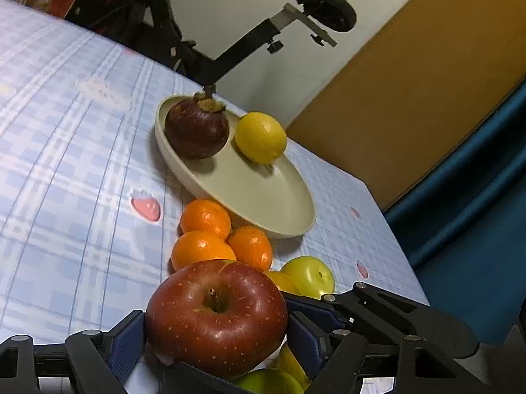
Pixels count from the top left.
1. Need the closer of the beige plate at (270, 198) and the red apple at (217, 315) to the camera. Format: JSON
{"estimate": "red apple"}
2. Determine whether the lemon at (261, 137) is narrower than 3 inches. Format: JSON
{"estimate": true}
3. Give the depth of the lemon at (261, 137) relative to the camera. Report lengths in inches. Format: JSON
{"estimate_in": 13.1}
